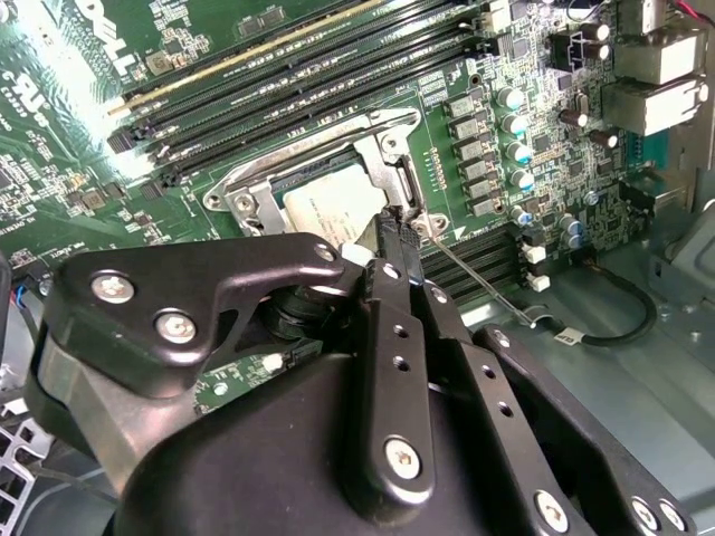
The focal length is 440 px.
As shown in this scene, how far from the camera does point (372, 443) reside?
0.208ft

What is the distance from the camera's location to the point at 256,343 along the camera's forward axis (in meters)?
0.110

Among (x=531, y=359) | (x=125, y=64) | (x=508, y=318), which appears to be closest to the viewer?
(x=531, y=359)

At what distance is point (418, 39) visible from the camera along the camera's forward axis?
177 millimetres

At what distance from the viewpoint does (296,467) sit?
0.063 metres

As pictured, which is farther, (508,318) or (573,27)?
(508,318)

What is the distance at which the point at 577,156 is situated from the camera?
220 mm

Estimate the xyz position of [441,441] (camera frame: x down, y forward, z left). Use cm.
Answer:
(3.2, 8.0, -1.6)

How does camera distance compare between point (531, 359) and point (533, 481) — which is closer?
point (533, 481)

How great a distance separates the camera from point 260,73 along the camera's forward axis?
17.2 cm

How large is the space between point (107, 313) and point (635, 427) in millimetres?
200

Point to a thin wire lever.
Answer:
(480, 280)

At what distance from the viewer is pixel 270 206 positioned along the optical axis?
19.5 centimetres

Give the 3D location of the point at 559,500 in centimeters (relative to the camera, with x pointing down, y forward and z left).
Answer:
(3.6, 6.7, -3.1)

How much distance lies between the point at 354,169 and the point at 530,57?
9.1 cm

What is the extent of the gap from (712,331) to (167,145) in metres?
0.247

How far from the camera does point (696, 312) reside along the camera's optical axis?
19.9 centimetres

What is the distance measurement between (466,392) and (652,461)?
0.132 metres
